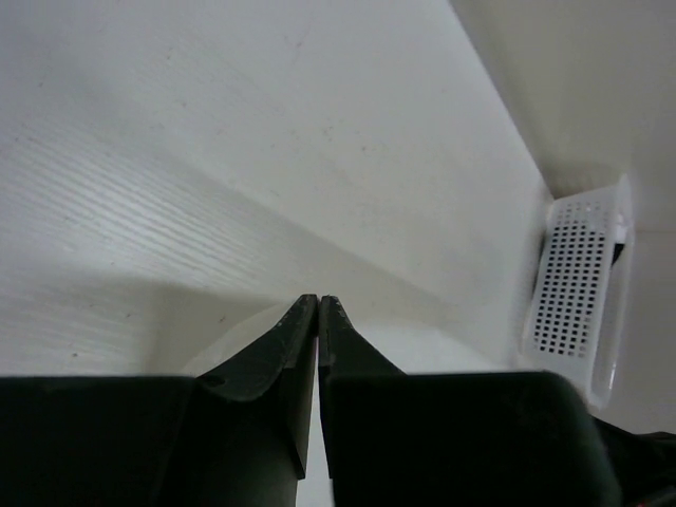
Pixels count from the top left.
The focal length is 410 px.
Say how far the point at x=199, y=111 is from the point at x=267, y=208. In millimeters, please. 70 millimeters.
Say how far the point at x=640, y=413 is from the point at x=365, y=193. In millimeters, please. 697 millimeters.
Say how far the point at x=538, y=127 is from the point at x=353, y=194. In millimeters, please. 412 millimeters.
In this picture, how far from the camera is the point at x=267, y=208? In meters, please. 0.263 meters.
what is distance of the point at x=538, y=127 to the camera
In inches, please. 23.1 inches.
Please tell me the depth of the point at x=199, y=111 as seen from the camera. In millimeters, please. 222 millimeters.
